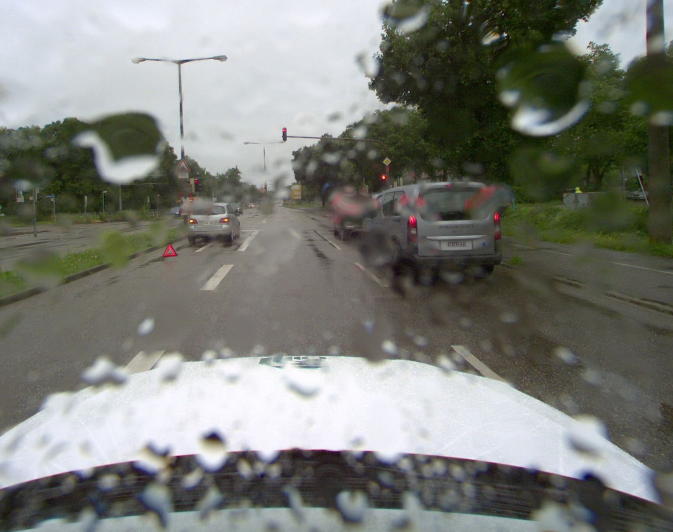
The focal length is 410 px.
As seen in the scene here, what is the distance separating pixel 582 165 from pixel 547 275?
212 ft

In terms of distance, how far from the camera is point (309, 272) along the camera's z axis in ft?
29.0

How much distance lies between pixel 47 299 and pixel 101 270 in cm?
300

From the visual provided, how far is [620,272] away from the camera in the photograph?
811 cm

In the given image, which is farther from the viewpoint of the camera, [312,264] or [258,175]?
[258,175]

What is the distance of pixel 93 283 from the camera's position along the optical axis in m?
7.72

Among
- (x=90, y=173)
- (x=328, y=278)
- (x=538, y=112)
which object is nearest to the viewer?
(x=328, y=278)

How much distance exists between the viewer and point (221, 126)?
22508 millimetres

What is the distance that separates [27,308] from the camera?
5896 mm

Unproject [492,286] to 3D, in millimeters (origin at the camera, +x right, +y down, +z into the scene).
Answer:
(2644, 295, 7637)

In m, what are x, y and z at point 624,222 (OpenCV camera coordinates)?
(12.50, -2.09, 19.70)

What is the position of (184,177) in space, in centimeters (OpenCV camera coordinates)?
(-901, -511, 2276)

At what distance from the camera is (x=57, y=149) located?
5785cm

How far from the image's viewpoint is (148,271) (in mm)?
10606

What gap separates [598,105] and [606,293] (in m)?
55.8

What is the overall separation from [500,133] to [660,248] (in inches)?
300

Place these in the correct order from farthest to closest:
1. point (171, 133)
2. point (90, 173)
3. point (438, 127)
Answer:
point (90, 173)
point (171, 133)
point (438, 127)

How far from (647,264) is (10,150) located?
93626 millimetres

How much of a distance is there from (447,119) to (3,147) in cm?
8612

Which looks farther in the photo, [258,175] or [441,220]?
[258,175]

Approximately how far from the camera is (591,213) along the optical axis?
73.7 feet

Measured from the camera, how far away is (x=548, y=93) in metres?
15.7

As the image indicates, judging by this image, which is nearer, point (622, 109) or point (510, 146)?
point (510, 146)
